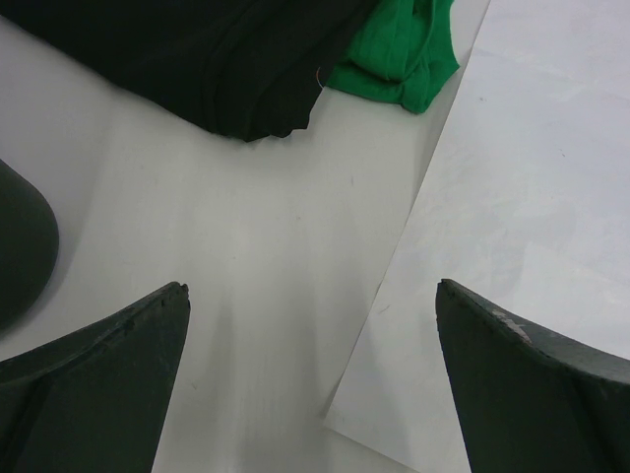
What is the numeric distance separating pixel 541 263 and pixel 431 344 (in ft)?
0.241

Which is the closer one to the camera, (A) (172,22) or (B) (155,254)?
(B) (155,254)

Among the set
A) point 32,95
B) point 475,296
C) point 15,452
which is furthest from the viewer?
point 32,95

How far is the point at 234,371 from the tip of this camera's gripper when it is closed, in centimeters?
6.4

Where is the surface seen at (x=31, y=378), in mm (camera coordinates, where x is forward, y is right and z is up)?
(70, -47, -24)

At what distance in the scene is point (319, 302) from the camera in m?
0.202

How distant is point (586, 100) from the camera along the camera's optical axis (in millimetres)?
268

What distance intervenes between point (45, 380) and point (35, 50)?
27.8 centimetres

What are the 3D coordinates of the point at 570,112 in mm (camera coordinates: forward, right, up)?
(262, 159, 77)

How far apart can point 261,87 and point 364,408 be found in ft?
0.523

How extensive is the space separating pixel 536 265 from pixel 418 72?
0.129 meters

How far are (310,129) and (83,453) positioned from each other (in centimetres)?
20.2

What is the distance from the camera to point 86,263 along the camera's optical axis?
0.205 metres

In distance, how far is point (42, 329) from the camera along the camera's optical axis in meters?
0.189

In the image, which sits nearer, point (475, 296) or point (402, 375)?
point (475, 296)

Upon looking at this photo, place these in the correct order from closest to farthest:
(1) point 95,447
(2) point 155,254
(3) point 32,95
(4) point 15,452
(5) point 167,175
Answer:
(4) point 15,452
(1) point 95,447
(2) point 155,254
(5) point 167,175
(3) point 32,95

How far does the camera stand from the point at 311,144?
0.244 m

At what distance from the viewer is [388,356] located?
0.191 m

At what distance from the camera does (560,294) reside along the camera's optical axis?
205mm

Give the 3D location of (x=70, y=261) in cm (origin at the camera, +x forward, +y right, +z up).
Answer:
(20.5, -11.8, -1.2)

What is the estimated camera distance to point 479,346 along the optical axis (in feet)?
0.353

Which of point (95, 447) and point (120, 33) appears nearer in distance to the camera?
point (95, 447)

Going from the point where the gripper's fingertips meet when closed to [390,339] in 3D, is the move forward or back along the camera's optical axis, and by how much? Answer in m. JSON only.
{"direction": "forward", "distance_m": 0.045}

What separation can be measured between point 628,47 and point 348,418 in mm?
313

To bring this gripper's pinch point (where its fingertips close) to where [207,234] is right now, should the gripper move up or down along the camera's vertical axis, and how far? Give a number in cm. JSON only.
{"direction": "up", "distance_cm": 2.0}

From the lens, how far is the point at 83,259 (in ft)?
0.675

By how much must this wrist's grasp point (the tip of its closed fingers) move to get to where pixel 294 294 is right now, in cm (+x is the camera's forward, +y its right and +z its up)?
(5.4, -0.8, -0.8)
